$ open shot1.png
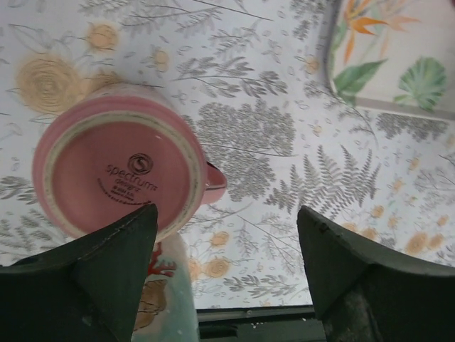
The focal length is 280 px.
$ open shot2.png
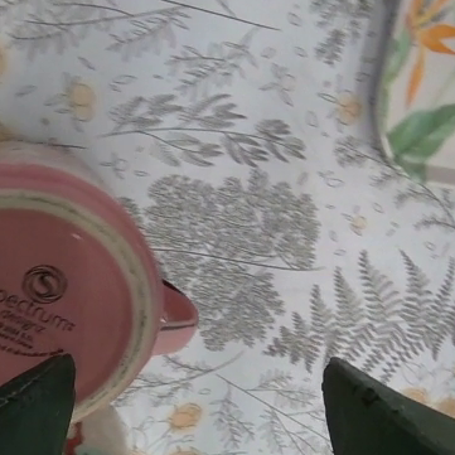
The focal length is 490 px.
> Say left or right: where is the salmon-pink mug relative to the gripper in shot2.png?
left
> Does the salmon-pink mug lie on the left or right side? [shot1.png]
left
